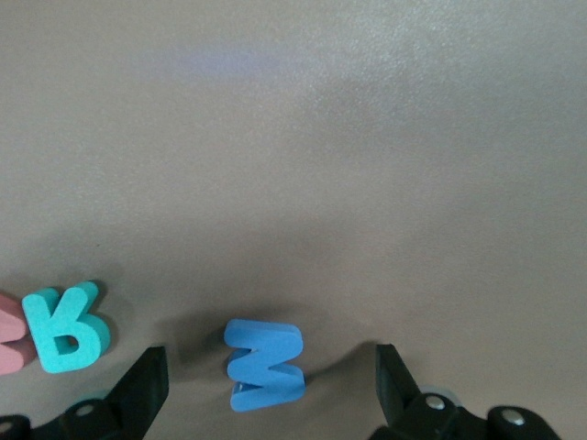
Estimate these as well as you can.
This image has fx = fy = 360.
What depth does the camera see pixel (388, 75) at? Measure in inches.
It's about 5.2 in away.
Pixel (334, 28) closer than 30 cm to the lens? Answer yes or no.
Yes.
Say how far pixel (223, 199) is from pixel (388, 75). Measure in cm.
Somewhere around 7.9 cm.
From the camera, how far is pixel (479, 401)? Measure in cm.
Roughly 15.7 cm.
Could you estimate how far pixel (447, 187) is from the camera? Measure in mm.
I'd estimate 141 mm.
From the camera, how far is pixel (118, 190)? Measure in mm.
I'd say 138 mm.
